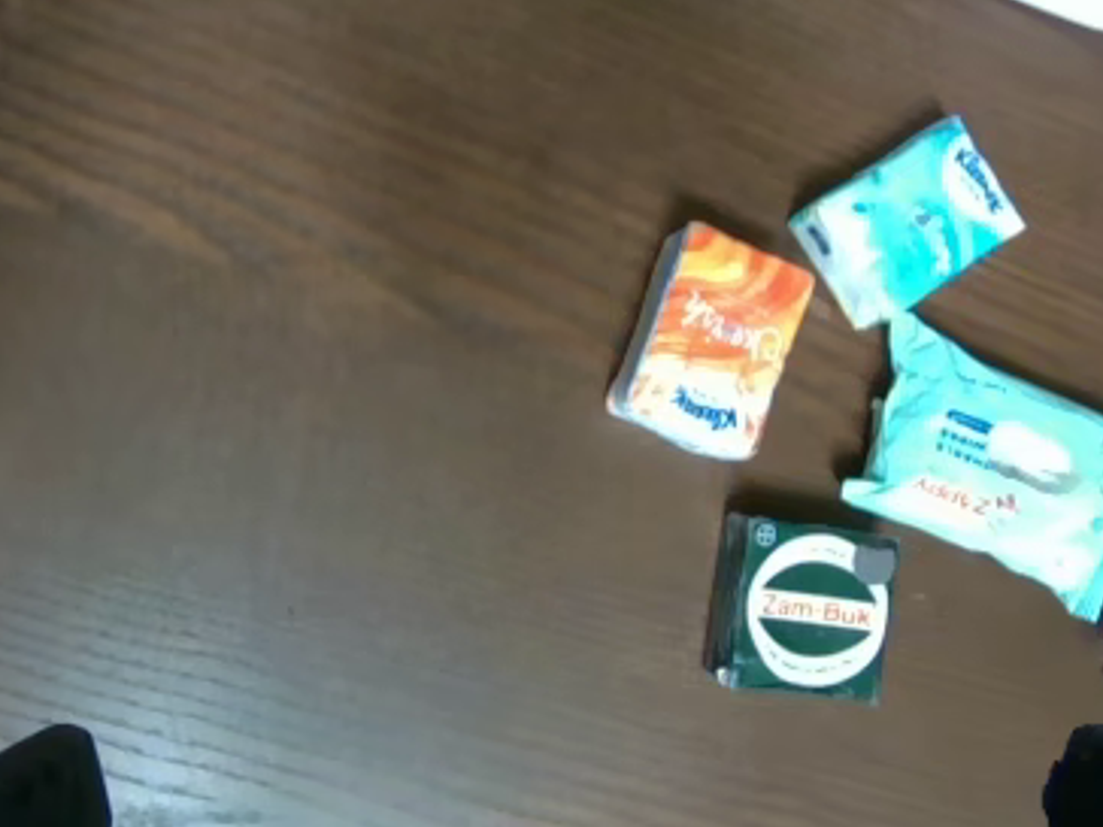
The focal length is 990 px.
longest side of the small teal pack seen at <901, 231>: 7.6cm.
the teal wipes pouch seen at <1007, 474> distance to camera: 37.0cm.
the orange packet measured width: 5.5cm.
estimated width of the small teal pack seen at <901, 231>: 5.1cm.
